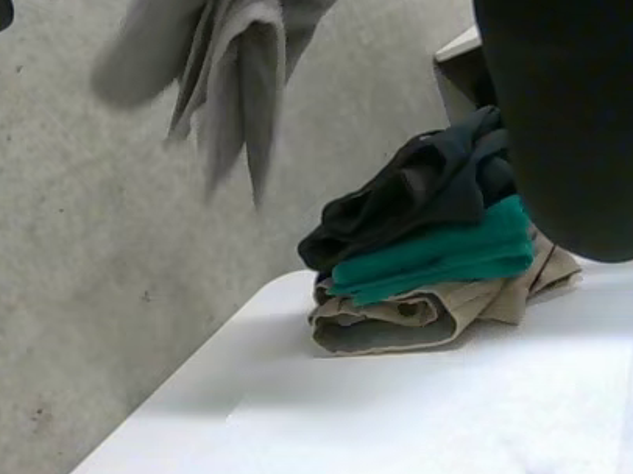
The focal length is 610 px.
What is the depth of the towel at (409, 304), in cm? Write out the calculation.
Physical span ≈ 25.7 cm
Opposite edges: (314, 329), (576, 263)
Apparent span = √((576 − 314)² + (329 − 263)²) = 270 px
Depth = focal length × physical span ÷ apparent span = 610 × 25.7 ÷ 270 = 58.1 cm
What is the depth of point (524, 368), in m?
0.477
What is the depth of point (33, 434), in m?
0.665
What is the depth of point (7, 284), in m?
0.689
